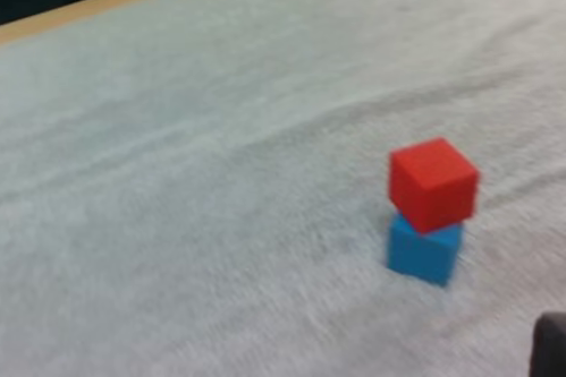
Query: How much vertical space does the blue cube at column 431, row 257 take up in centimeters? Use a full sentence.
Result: In this pose, the height of the blue cube at column 431, row 257 is 4.2 centimetres.
